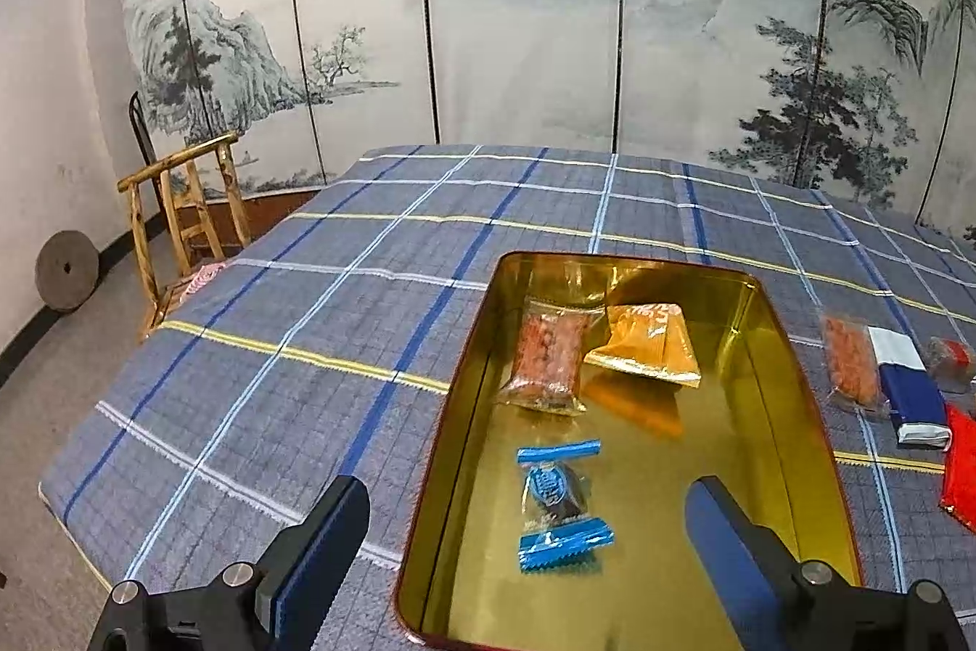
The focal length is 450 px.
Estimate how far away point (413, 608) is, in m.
0.145
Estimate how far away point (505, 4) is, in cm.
84.9
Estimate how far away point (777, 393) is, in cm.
23.0
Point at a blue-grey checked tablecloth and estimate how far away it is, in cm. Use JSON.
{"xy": [299, 332], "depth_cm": 31.1}
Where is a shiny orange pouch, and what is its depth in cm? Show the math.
Location: (651, 342)
Endpoints: (640, 376), (656, 303)
Span in pixels = √((656 - 640)² + (376 - 303)²) = 75 px
Physical span ≈ 4.5 cm
Distance = focal length × physical span / span in pixels = 450 × 4.5 / 75 = 27.0 cm
